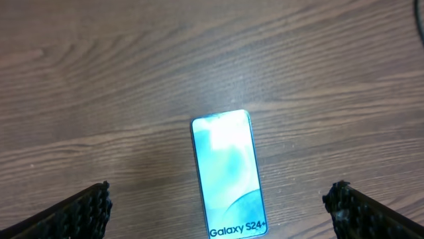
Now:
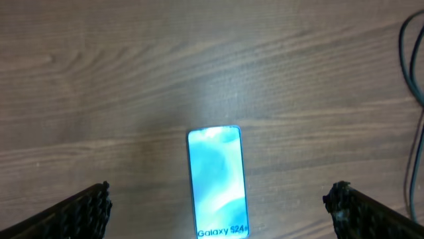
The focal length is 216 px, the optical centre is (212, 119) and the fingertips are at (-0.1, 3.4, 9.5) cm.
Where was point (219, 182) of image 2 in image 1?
[230, 173]
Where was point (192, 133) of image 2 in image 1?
[196, 122]
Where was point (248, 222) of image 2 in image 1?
[265, 217]
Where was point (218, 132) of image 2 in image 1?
[225, 119]
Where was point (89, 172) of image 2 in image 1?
[87, 170]
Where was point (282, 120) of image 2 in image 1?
[294, 102]
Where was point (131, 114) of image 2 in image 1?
[129, 105]
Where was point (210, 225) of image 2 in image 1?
[223, 223]
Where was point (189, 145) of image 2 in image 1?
[194, 134]
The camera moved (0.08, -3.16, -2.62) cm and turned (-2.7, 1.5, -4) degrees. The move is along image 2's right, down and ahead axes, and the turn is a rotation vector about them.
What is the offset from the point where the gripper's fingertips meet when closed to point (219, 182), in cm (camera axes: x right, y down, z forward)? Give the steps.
Match in image 1: (230, 173)
Lens distortion: small
Without the rotation = (230, 173) rotated by (2.7, -1.5, 4) degrees = (221, 163)
Disparity in y = 163 - 182 = -19 px
Pixels from centre = 163 - 119 = 44 px
Depth = (focal length * move down - pixels from centre * move ahead) / disparity = (216 * (-3.16) - 44 * (-2.62)) / (-19) = (-682.56 - (-115.28)) / (-19) = -567.28 / (-19) = 29.9 cm
Right of the camera = (x - centre x) * depth / focal length = (219 - 212) * 29.9 / 216 = 1.0 cm
Down from the camera = (y - centre y) * depth / focal length = (182 - 119) * 29.9 / 216 = 8.7 cm
From the fingertips = (right, down, depth) - fingertips = (1.0, 8.7, 29.9) - (-0.1, 3.4, 9.5) = (1.1, 5.3, 20.4) cm
Between the fingers? no
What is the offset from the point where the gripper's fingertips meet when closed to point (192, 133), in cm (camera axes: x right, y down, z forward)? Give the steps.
Match in image 1: (196, 122)
Lens distortion: small
Without the rotation = (196, 122) rotated by (2.7, -1.5, 4) degrees = (190, 110)
Disparity in y = 110 - 133 = -23 px
Pixels from centre = 110 - 119 = -9 px
Depth = (focal length * move down - pixels from centre * move ahead) / disparity = (216 * (-3.16) - (-9) * (-2.62)) / (-23) = (-682.56 - 23.58) / (-23) = -706.14 / (-23) = 30.7 cm
Right of the camera = (x - centre x) * depth / focal length = (192 - 212) * 30.7 / 216 = -2.8 cm
Down from the camera = (y - centre y) * depth / focal length = (133 - 119) * 30.7 / 216 = 2.0 cm
From the fingertips = (right, down, depth) - fingertips = (-2.8, 2.0, 30.7) - (-0.1, 3.4, 9.5) = (-2.7, -1.4, 21.2) cm
Between the fingers? no
